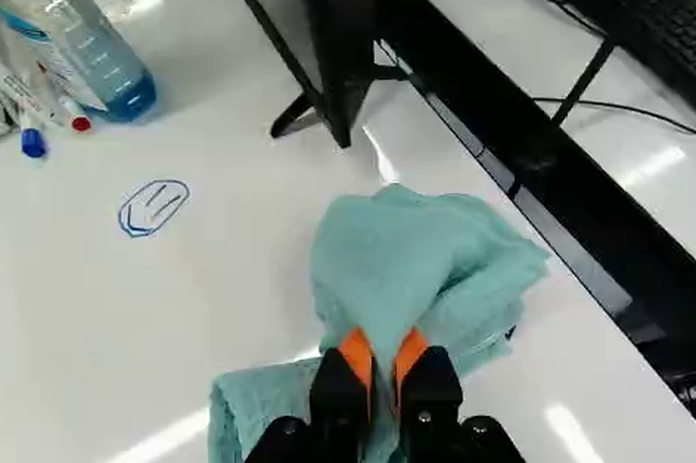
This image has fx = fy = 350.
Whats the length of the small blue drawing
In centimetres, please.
6.6

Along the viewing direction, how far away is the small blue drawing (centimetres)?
32.8

